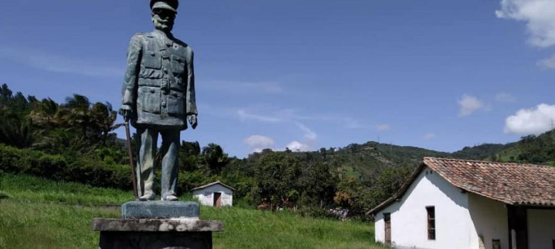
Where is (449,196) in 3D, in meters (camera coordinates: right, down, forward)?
(6.33, 2.64, 19.23)

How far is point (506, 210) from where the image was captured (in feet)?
61.3

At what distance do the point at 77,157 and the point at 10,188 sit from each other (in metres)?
6.50

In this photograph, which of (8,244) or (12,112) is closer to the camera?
(8,244)

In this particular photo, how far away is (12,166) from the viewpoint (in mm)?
28594

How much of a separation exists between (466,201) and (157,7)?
15.4m

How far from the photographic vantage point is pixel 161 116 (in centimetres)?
570

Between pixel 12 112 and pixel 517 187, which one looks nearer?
pixel 517 187

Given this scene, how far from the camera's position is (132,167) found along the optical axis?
19.1ft

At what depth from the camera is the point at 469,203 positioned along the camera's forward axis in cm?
1831

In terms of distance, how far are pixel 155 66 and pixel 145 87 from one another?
261 millimetres

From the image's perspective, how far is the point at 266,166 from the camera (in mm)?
41531

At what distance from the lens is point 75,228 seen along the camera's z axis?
15.6 meters

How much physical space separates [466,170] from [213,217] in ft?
34.5

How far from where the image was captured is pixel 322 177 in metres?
39.7

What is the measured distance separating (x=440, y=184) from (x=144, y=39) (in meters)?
16.3

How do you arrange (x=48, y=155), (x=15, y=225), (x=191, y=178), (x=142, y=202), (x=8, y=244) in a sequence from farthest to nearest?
(x=191, y=178) > (x=48, y=155) > (x=15, y=225) > (x=8, y=244) > (x=142, y=202)

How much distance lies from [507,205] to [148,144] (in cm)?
1474

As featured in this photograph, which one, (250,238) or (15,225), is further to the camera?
(250,238)

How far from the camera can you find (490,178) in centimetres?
1964

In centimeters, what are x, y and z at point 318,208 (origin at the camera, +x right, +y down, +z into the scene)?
(262, 544, 3381)

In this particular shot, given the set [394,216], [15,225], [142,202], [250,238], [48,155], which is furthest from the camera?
[48,155]

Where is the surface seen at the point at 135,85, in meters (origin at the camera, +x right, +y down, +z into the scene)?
(-1.56, -0.43, 5.71)
